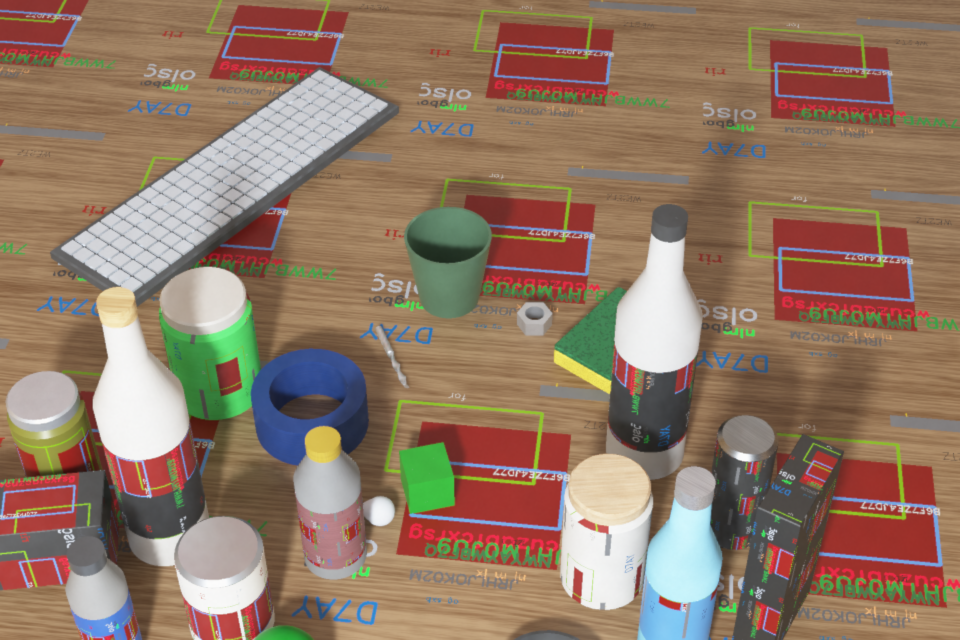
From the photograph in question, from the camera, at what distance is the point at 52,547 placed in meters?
1.379

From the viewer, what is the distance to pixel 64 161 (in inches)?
72.62

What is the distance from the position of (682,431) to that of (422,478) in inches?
9.75

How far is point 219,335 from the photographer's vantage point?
58.09 inches

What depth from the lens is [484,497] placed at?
1.487m

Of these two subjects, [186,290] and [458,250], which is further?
[458,250]

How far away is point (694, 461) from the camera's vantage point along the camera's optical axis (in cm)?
151.7

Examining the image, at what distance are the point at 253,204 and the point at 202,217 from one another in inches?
2.32

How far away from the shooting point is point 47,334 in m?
1.643

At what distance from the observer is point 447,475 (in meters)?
1.451

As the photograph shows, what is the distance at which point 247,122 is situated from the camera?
1870 mm

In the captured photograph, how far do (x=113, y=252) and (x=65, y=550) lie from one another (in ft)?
1.398

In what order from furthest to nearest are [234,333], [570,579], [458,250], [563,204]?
1. [563,204]
2. [458,250]
3. [234,333]
4. [570,579]

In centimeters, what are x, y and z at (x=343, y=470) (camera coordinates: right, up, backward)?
(-11.7, -12.8, -134.2)

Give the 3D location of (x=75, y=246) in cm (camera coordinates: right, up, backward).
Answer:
(-44.1, 8.0, -171.4)

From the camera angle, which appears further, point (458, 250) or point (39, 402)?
point (458, 250)

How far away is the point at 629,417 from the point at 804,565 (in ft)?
0.724
